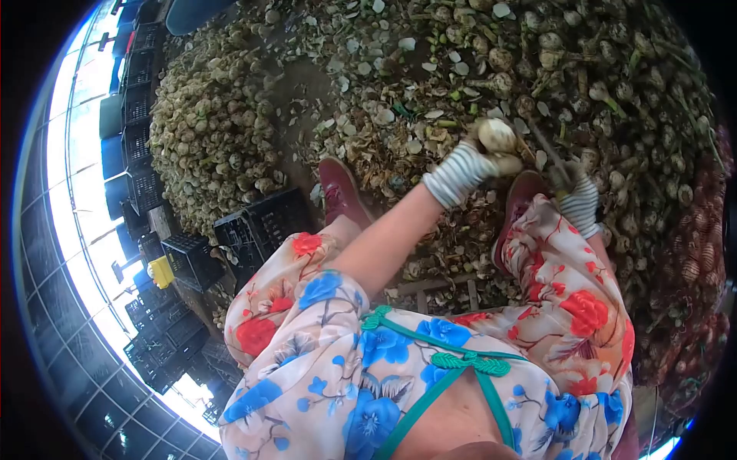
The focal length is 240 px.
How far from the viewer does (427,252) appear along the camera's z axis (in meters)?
0.620

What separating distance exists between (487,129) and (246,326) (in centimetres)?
42.1

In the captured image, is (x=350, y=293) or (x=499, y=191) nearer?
(x=350, y=293)

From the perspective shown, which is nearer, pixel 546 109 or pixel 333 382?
pixel 333 382

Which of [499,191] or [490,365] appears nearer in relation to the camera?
[490,365]

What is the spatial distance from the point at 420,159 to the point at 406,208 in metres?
0.246

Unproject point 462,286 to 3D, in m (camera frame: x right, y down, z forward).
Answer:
(0.212, 0.148, 0.607)

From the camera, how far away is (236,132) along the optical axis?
69.5 centimetres

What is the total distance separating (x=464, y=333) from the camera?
20.6 centimetres

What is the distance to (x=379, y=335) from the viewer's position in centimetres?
21.8

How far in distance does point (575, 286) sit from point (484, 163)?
0.581ft

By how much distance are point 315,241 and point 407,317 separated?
0.958 feet

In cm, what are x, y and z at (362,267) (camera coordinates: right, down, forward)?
(-3.0, 4.7, 31.2)

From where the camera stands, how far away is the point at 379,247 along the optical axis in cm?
30.7

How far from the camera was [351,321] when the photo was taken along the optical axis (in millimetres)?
244

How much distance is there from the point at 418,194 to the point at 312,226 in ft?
1.794

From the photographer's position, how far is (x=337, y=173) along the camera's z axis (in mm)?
568

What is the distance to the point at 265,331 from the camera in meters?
0.285

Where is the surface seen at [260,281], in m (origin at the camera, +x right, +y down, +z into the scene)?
(-0.209, 0.083, 0.353)

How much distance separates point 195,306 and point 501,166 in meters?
2.928

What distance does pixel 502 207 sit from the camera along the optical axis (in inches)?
19.68

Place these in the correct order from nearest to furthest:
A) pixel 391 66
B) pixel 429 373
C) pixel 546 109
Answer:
pixel 429 373, pixel 546 109, pixel 391 66

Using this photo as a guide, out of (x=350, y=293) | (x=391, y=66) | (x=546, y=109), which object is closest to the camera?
(x=350, y=293)
